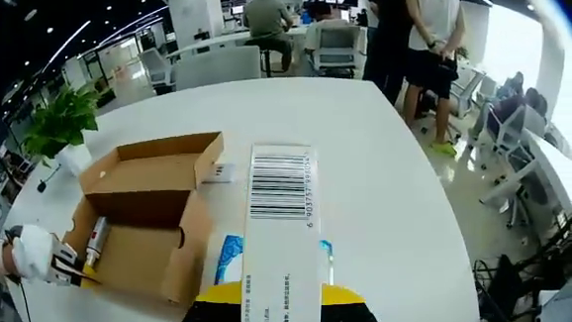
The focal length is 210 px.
How far away from the viewer does the brown box near column 142, row 208 sit?
A) 3.8 inches B) 6.6 inches C) 19.3 inches D) 11.3 inches
=> D)
How wide does the barcode near column 280, row 186 measure?
A) 0.9 inches B) 4.4 inches C) 2.0 inches
=> A)
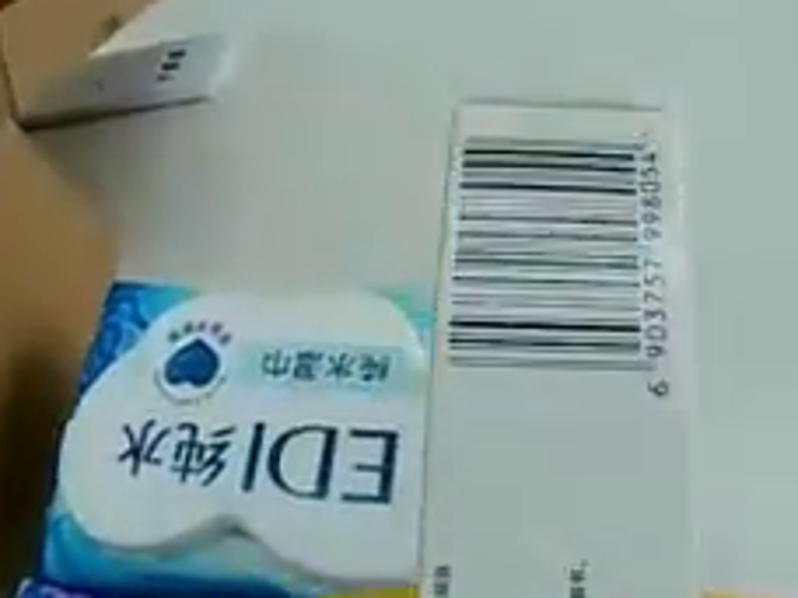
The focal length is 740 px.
How far away from the viewer does the barcode near column 547, row 236 sit?
A) 3.5 inches B) 0.5 inches C) 0.9 inches D) 1.8 inches
=> A)
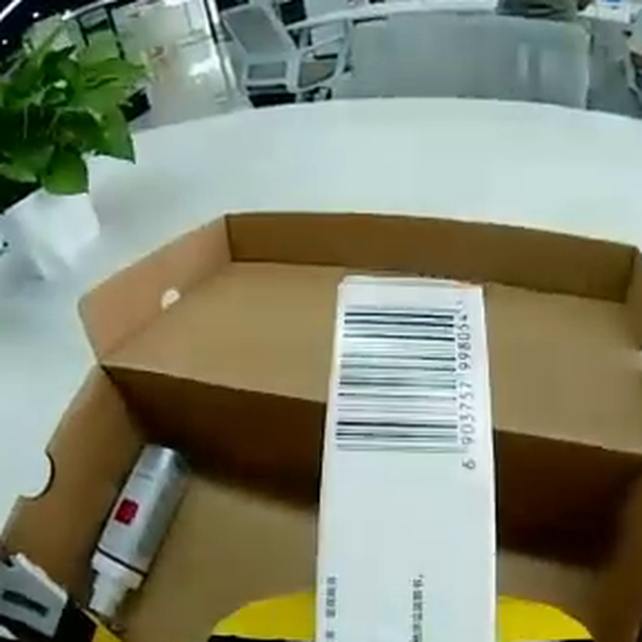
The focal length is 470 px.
How far away from the viewer does the plant near column 18, row 132 sit?
A) 1.8 inches B) 3.6 inches C) 14.6 inches D) 7.3 inches
=> C)
